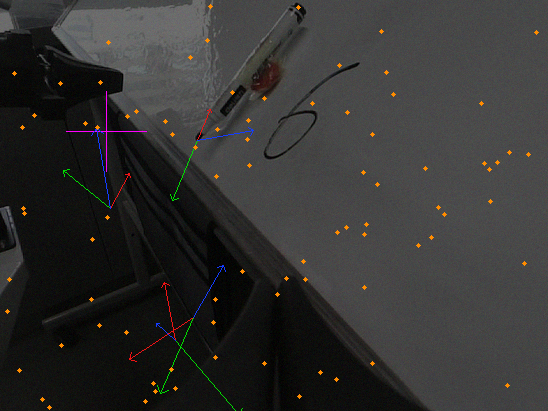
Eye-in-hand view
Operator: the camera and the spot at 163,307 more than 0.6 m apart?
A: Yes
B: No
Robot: A
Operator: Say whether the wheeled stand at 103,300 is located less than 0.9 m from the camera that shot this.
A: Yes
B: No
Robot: B
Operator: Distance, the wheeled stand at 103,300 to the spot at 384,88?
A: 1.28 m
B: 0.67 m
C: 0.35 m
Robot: A
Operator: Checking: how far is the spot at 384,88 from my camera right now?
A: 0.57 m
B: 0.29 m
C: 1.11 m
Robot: B
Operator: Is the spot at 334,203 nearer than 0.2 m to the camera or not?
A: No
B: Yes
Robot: A
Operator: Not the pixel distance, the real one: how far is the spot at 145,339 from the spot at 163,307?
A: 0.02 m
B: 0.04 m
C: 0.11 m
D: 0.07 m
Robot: C
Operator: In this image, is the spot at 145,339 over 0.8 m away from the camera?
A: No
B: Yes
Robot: B
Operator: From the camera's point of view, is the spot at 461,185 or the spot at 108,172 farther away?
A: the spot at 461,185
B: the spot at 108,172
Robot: B
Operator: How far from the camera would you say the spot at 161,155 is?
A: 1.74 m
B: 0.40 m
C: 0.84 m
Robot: B
